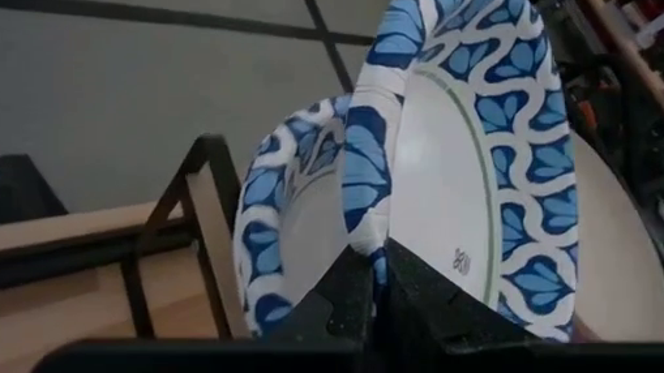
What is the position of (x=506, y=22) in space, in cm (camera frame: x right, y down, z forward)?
(6.9, -6.4, 16.4)

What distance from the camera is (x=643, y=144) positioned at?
2071mm

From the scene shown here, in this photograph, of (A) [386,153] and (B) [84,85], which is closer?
(A) [386,153]

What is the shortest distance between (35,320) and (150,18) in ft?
4.53

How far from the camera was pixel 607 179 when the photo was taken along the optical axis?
35.9 cm

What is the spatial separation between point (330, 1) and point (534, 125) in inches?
81.35

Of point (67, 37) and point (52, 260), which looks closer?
point (52, 260)

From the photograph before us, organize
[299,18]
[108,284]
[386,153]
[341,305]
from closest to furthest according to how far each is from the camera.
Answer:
1. [341,305]
2. [386,153]
3. [108,284]
4. [299,18]

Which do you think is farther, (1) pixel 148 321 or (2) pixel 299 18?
(2) pixel 299 18

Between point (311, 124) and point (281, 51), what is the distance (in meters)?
1.61

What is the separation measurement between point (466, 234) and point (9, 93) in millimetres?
1271

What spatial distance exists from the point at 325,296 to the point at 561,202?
0.491 feet

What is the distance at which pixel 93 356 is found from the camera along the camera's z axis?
34 millimetres

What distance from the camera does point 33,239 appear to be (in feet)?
0.86

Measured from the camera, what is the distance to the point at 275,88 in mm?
1594

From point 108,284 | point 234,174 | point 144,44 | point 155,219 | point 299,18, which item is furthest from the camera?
point 299,18

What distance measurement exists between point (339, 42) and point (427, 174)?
1905 millimetres

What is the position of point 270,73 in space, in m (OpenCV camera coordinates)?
(-0.232, -0.430, 1.611)

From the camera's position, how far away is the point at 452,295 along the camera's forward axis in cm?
7.2

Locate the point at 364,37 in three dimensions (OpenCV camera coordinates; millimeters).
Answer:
(162, -735, 2073)

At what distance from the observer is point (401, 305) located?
0.248 feet

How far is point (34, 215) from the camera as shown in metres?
0.29

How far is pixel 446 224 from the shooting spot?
0.17 metres
